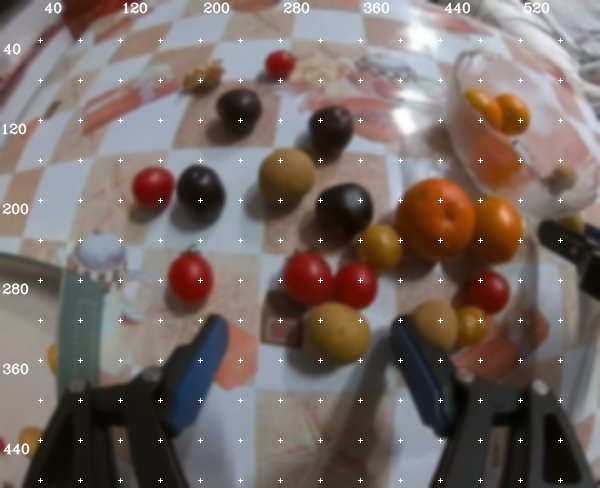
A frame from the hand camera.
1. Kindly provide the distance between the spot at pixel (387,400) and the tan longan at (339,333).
I'd say 4.9 cm.
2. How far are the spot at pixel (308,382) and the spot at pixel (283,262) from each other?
5.8 cm or so.
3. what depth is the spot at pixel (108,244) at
About 13.4 cm.
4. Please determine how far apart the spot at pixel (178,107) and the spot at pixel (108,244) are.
roughly 10.3 cm
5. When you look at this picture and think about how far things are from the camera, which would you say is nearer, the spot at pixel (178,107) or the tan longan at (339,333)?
The tan longan at (339,333), it seems.
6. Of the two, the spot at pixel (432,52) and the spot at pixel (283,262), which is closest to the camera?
The spot at pixel (283,262).
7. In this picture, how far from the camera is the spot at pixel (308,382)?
Estimated at 11.4 cm.
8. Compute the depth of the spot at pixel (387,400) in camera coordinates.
11.1 cm or so.
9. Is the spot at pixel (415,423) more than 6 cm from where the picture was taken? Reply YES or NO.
YES
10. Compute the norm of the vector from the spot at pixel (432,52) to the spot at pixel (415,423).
~28.9 cm
